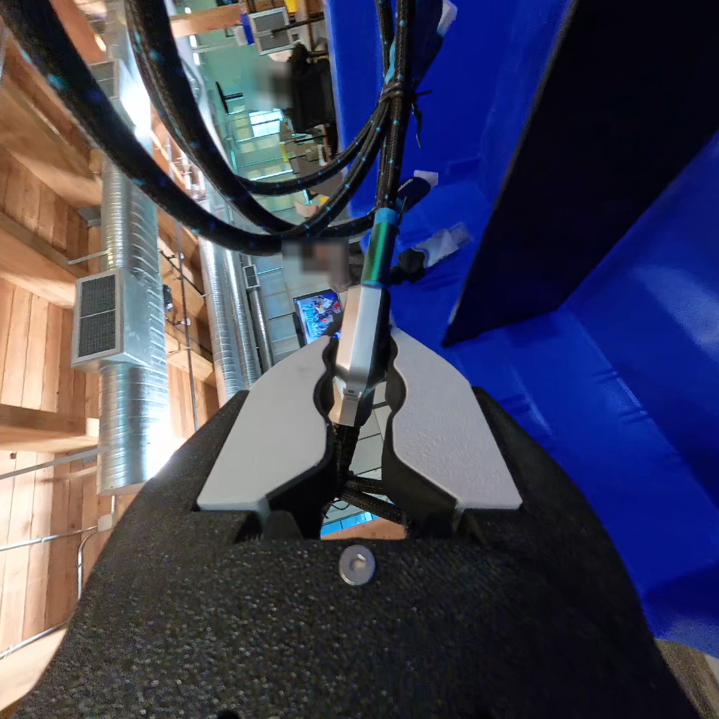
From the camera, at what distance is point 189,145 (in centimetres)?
7.1

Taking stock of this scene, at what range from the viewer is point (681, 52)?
73mm

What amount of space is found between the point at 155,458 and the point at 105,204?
220.9 centimetres

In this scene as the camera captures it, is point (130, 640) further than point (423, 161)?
No

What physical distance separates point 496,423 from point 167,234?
5.988 meters

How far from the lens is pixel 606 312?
0.509 ft

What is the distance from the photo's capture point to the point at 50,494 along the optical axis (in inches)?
83.08

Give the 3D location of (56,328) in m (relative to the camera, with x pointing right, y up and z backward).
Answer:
(-2.523, 0.254, -2.513)

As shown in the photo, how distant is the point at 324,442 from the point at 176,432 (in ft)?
13.584

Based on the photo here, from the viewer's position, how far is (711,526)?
0.427 ft

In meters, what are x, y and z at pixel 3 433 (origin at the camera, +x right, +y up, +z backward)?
(-1.994, -0.412, -1.688)

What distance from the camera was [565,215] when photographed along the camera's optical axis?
0.111 metres

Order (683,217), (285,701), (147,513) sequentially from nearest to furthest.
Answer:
(285,701) < (147,513) < (683,217)

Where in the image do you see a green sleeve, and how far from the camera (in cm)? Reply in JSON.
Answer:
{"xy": [379, 249], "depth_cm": 11.3}

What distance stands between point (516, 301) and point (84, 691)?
18.1 cm

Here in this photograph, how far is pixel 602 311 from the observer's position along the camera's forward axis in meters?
0.157

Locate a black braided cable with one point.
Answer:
[117, 128]

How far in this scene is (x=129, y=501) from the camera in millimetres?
2342
